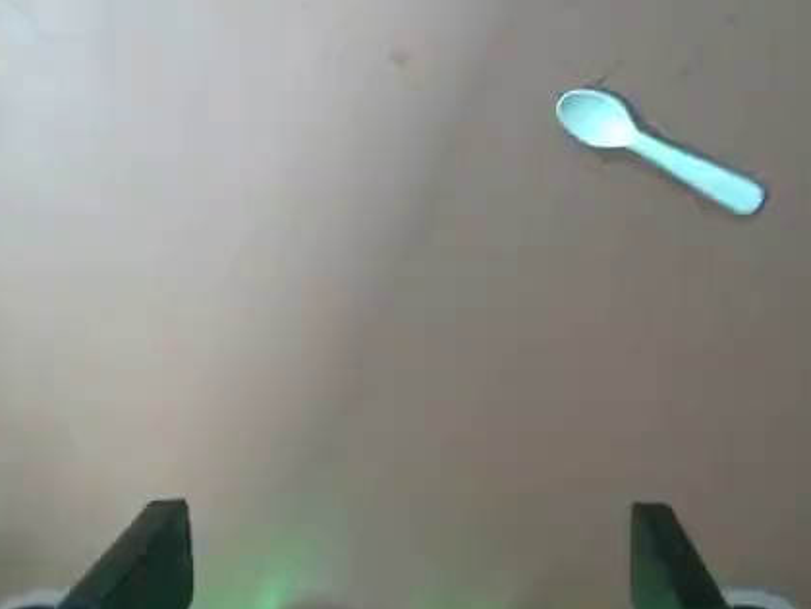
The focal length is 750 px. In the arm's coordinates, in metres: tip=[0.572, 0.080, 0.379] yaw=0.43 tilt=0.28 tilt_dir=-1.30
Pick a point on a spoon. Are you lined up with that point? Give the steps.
Spoon: at (595, 115)
Going straight down, the gripper lands at: (472, 114)
Gap right in the image ~ 0.082 m
Gap up in the image ~ 0.000 m
Image right, in the arm's axes = (cos(yaw), sin(yaw)) = (cos(0.43), sin(0.43)) = (0.909, 0.417)
Image up, in the arm's axes = (-sin(yaw), cos(yaw)) = (-0.417, 0.909)
Move = gap right * image right + gap up * image up = 0.082 * (0.909, 0.417) + 0.000 * (-0.417, 0.909) = (0.075, 0.034) m
Goal = tip + move = (0.572, 0.080) + (0.075, 0.034) = (0.647, 0.114) m
Distance to move = sqrt(0.075**2 + 0.034**2) = 0.082 m
Lined up (within 0.02 m)? 0.082 >= 0.02, so no
